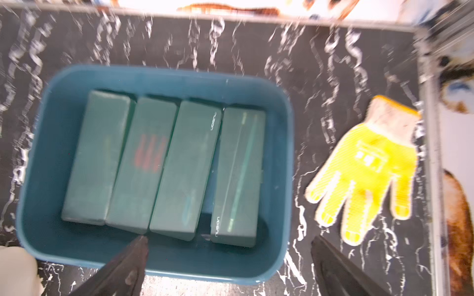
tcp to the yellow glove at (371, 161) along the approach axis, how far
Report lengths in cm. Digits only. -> 17.7
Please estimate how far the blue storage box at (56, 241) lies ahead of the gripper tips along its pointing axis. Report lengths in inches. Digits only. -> 3.3
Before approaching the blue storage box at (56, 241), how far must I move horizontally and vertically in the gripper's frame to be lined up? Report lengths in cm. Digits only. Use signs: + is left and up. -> (+23.5, -11.5)
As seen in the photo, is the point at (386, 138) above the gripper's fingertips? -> yep
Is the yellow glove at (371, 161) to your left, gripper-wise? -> nope
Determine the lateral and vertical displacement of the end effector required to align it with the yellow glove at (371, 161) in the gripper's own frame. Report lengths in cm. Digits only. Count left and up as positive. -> (-23.3, -5.2)
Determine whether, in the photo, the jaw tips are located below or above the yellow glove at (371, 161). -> below
